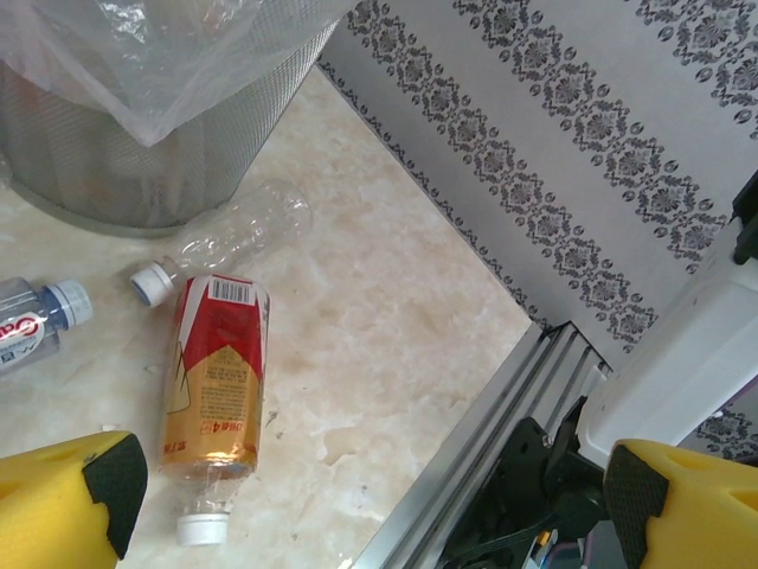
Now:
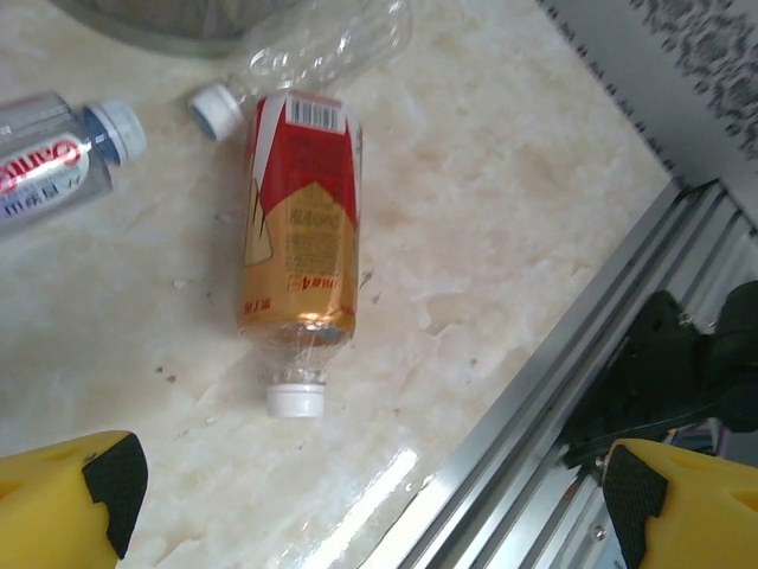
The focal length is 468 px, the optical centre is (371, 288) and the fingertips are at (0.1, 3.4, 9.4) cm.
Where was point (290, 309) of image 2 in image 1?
[202, 449]
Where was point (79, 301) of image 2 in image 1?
[14, 446]
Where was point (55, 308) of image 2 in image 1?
out of view
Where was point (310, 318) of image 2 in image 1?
[218, 456]
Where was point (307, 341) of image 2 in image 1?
[215, 476]
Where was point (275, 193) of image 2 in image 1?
[195, 354]
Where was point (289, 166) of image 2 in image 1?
[208, 332]
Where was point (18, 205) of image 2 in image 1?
out of view
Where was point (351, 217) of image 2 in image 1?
[256, 371]
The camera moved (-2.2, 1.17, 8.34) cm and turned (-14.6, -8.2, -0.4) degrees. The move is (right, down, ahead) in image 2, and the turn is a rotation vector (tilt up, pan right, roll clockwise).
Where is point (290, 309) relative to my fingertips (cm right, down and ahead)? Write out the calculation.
In image 1: (202, 449)
Lens distortion: small, but the parallax is too slight for a reliable depth
Estimated depth ≈ 23.2 cm
Right of the camera = (x - centre x) * depth / focal length = (290 - 371) * 23.2 / 468 = -4.0 cm
Down from the camera = (y - centre y) * depth / focal length = (309 - 288) * 23.2 / 468 = 1.0 cm
Offset = (right, down, depth) - fingertips = (-4.0, 1.0, 23.2) - (0.1, 3.4, 9.4) = (-4.1, -2.4, 13.8) cm
Is that point where the fingertips would close? no
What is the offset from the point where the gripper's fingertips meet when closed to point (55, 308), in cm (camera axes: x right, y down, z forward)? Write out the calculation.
In image 1: out of view, so can't triangulate
Estimated depth ≈ 24.4 cm
Right of the camera ≈ -16.7 cm
Down from the camera ≈ 1.1 cm
Offset = (right, down, depth) - fingertips = (-16.7, 1.1, 24.4) - (0.1, 3.4, 9.4) = (-16.8, -2.3, 15.0) cm
Is that point where the fingertips would close? no
